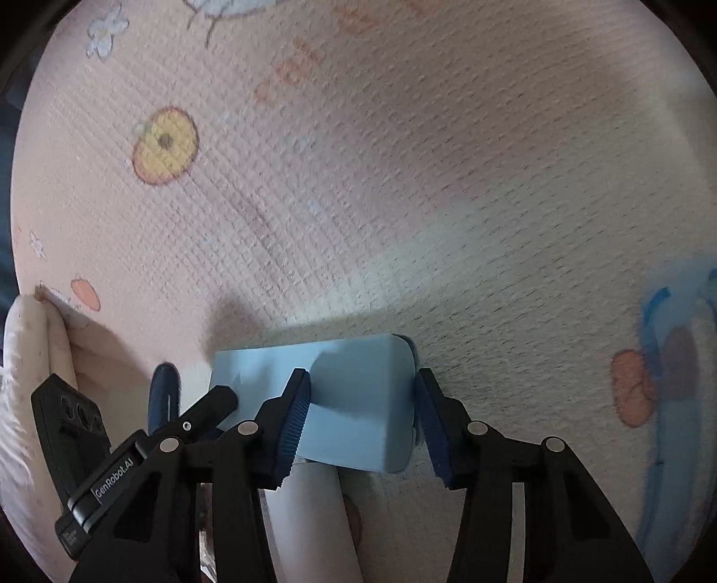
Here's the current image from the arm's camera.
> Which one's nearer, the spot at <437, 357> or the spot at <460, 479>?
The spot at <460, 479>.
> Which one's nearer, the spot at <343, 332> or the spot at <327, 350>?
The spot at <327, 350>.
> Which one's nearer, the spot at <321, 324> or the spot at <280, 194>?
The spot at <280, 194>.
> Please report the distance between the lens and the spot at <297, 330>.
20.7 cm.
